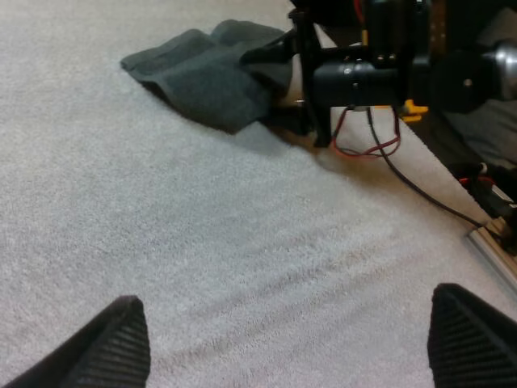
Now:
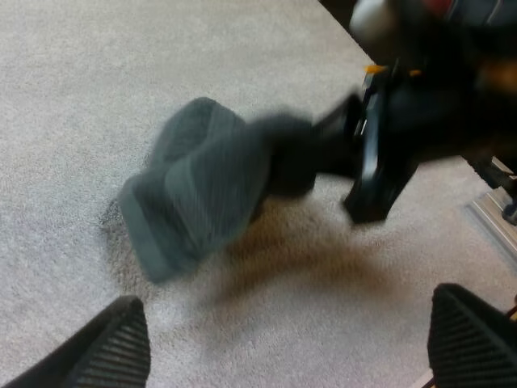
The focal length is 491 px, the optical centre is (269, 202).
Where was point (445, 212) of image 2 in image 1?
[445, 242]
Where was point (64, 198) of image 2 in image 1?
[69, 221]
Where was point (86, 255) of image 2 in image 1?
[89, 279]
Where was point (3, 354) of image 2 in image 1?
[4, 377]
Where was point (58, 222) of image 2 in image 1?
[62, 246]
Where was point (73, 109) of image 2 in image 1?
[81, 134]
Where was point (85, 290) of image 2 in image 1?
[86, 314]
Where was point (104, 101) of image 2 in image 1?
[111, 126]
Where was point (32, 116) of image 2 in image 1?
[40, 140]
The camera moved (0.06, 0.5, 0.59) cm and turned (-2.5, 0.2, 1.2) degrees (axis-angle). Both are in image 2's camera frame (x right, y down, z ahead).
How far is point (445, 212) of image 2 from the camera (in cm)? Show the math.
Same point in image 1: (445, 242)
Lens distortion: small
Without the rotation = (445, 242) rotated by (2.5, -0.2, -1.2) degrees = (443, 217)
Disparity in y = 217 − 212 = 5 px, too small to triangulate
Estimated depth ≈ 61.9 cm
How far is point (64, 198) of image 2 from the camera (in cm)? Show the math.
Same point in image 1: (69, 221)
Lens distortion: small
Without the rotation = (69, 221) rotated by (2.5, -0.2, -1.2) degrees = (67, 204)
Disparity in y = 204 − 198 = 6 px, too small to triangulate
Estimated depth ≈ 42.5 cm
